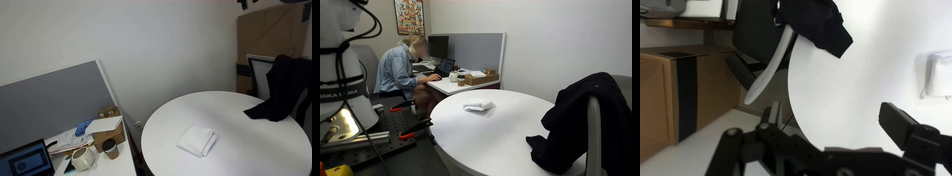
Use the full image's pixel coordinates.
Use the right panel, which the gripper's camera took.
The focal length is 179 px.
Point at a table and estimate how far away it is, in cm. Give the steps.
Pixel: (830, 85)
Edges: (788, 77), (923, 77)
Apparent size = 923 − 788 = 135 px
Actual size ≈ 54.7 cm
Distance from the camera = focal length × actual size ÷ apparent size = 179 × 54.7 ÷ 135 = 72.5 cm
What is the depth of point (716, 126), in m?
1.47
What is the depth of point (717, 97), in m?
1.42
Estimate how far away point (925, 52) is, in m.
0.66
